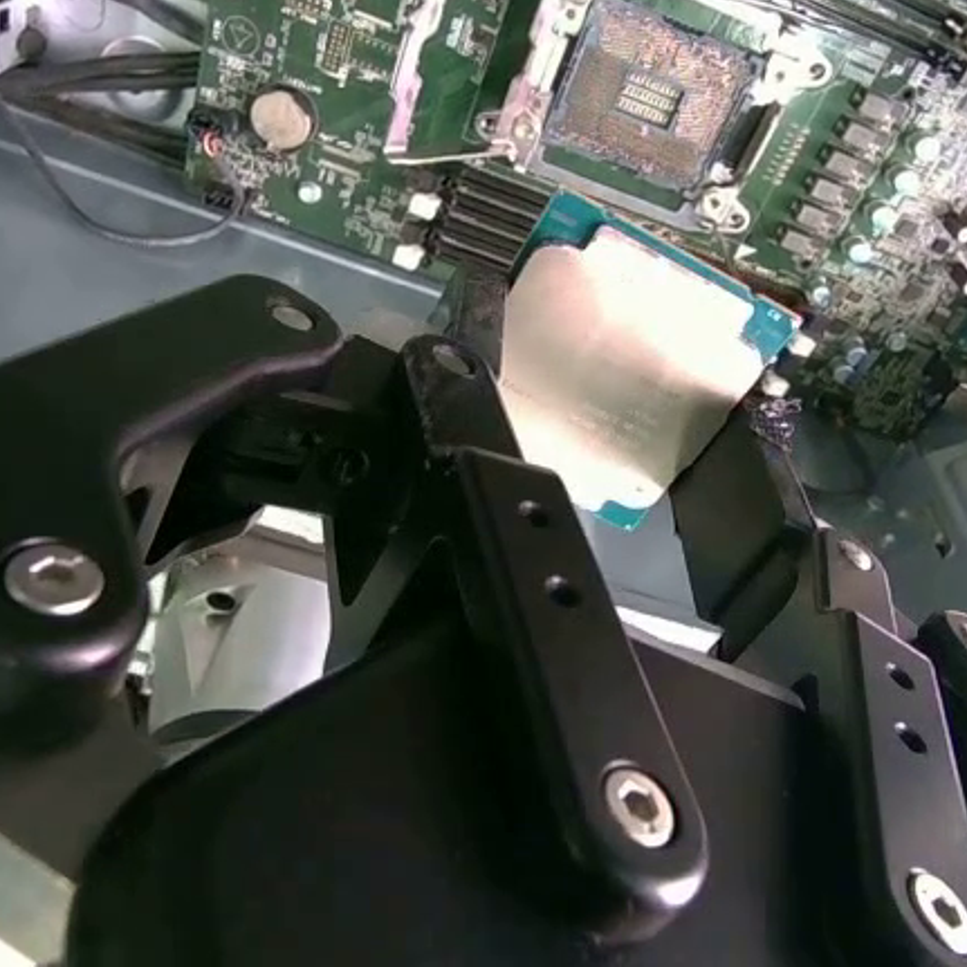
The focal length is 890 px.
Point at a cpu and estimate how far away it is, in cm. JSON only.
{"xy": [629, 351], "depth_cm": 14.1}
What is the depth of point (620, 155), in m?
0.303
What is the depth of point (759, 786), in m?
0.079
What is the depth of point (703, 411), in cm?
14.5
